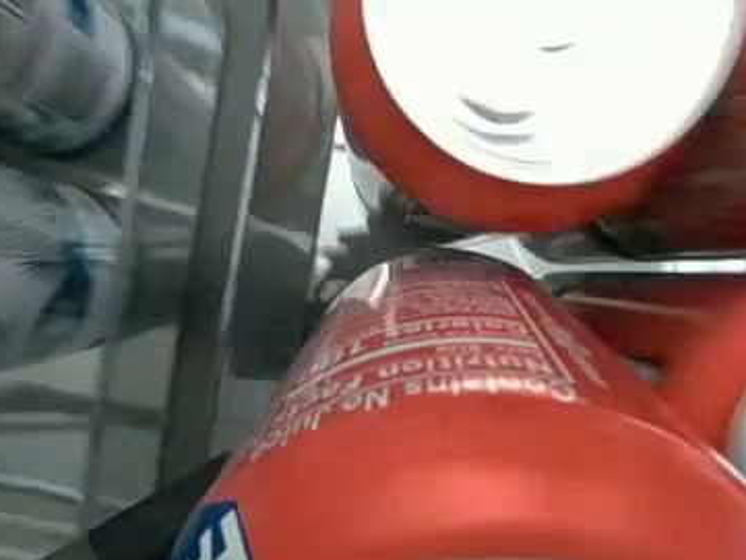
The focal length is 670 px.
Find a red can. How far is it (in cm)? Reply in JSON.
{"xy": [517, 120], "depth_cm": 10.3}
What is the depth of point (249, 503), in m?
0.062
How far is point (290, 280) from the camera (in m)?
0.229
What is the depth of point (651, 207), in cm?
16.3
